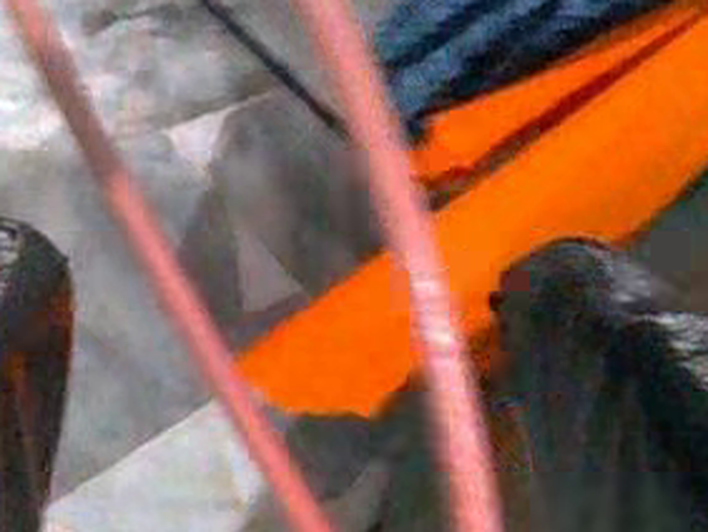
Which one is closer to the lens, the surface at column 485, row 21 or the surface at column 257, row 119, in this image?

The surface at column 485, row 21.

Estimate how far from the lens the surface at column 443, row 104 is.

729 mm.

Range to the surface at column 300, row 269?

1151 mm.

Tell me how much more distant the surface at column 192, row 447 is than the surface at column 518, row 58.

268 mm.

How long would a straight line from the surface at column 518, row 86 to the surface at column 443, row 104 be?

84 mm.

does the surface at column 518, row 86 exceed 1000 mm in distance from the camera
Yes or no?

No.

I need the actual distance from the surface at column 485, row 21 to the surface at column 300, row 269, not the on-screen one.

516 mm.

